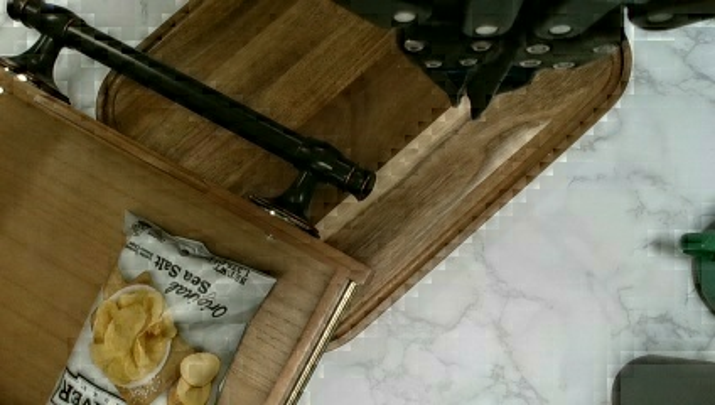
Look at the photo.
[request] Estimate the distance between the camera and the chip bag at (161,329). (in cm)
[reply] 35.5
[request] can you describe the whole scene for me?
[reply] a dark robot gripper reaches in from the top over a rounded wooden board lying on a white marble-patterned surface. at the lower left there's a wooden piece with a black bar handle, and a bag of sea salt chips sits on it, upside down from this view. part of a green object and a dark grey one peek in at the right edge.
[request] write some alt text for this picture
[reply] a dark gripper hovers over a wooden board on a marble-look surface, near a bag of chips and a black handle.
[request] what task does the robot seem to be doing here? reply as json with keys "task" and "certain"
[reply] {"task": "possibly moving the chip bag to or from the wooden surface it's on, or using the black handle", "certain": false}
